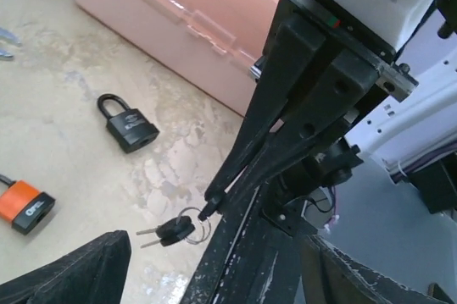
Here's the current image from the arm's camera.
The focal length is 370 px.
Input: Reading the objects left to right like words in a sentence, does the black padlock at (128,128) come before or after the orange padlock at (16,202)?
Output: after
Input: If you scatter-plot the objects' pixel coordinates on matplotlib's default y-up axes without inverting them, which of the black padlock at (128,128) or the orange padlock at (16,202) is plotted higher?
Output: the orange padlock
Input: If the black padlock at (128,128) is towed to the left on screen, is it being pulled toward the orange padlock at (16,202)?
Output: yes
